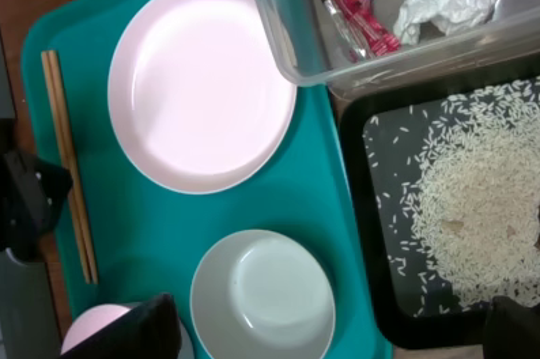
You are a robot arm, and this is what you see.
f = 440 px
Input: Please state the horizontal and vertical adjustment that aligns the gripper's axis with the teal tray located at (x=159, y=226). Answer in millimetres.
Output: 162 mm left and 162 mm down
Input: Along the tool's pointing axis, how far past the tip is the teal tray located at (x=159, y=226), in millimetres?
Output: about 279 mm
